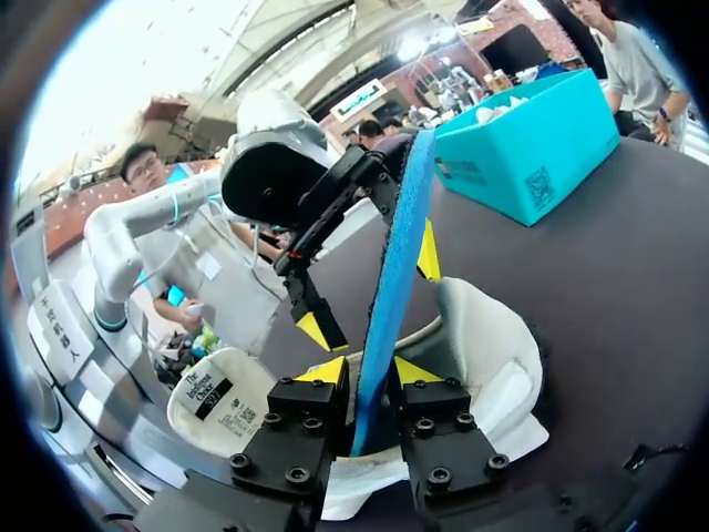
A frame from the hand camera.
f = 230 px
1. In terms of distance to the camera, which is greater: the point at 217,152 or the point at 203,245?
point at 217,152
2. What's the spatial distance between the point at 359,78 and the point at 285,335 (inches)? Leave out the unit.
304.5
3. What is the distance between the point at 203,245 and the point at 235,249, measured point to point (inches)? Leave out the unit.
5.3
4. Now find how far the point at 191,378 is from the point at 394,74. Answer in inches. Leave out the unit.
304.2
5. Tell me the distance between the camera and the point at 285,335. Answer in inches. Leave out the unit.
21.6
